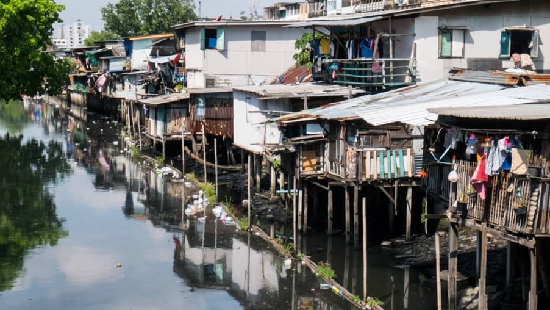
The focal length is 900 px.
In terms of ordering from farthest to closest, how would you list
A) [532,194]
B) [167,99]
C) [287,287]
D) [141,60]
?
1. [141,60]
2. [167,99]
3. [287,287]
4. [532,194]

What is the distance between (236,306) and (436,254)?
6.28m

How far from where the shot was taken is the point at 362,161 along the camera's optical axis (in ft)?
76.9

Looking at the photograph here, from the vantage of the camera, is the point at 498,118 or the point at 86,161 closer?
the point at 498,118

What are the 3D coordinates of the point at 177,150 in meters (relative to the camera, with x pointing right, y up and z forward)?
(-5.11, 0.23, 48.09)

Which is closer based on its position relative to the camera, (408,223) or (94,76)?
(408,223)

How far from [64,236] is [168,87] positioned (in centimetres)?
2661

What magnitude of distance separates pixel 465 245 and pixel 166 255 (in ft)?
27.3

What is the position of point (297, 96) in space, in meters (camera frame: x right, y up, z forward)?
(0.80, 2.08, 31.88)

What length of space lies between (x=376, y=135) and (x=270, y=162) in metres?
8.07

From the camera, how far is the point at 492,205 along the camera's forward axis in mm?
15286

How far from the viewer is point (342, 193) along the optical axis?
29.5m

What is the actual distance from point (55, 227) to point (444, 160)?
15162 mm

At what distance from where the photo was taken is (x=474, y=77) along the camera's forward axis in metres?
25.6

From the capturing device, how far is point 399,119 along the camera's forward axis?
70.7 feet

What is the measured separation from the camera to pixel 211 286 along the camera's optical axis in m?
22.1

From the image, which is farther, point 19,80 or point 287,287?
point 19,80

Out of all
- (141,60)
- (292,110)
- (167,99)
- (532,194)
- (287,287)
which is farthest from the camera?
(141,60)

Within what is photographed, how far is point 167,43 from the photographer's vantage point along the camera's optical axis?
194ft

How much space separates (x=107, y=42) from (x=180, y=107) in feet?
121

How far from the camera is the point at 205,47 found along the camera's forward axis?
43543 millimetres

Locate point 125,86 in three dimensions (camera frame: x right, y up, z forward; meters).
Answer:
(-10.61, 4.91, 65.84)

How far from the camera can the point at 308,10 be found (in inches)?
2785
